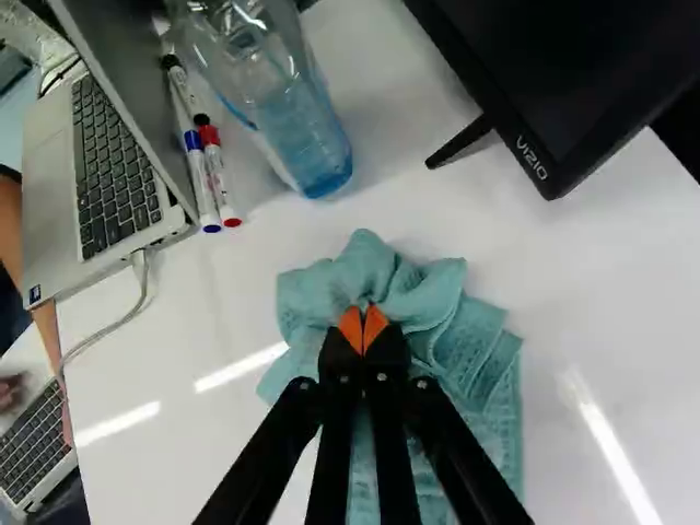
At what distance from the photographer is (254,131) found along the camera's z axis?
0.526ft

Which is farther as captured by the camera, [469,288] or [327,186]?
[327,186]

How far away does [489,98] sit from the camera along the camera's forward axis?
0.179 meters

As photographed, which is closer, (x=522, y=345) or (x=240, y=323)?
(x=522, y=345)

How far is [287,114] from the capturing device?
15.3 cm

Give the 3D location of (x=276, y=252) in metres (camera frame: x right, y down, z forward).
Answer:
(-0.078, -0.019, 0.244)

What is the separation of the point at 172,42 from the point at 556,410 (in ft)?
1.854

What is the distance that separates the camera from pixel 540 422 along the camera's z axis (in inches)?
7.05

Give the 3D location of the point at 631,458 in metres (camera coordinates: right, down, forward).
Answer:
(0.180, 0.124, 0.165)

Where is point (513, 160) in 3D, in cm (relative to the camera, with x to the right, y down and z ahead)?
(13.1, -9.6, 22.2)

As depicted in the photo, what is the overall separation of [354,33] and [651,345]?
392 millimetres

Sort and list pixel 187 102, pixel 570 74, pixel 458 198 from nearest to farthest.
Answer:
pixel 570 74, pixel 458 198, pixel 187 102

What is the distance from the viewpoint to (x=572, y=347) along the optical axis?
18.5 cm

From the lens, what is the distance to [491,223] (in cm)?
21.4

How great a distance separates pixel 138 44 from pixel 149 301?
0.232 metres

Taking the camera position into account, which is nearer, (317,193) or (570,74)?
(570,74)

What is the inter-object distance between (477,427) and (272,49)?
0.830ft

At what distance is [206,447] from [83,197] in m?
0.303

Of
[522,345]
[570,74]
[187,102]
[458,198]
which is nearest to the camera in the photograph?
[570,74]

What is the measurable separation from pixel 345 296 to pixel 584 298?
0.176 m

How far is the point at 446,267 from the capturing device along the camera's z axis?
0.179 m

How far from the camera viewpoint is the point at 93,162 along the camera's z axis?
296 mm

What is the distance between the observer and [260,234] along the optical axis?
25.1 centimetres
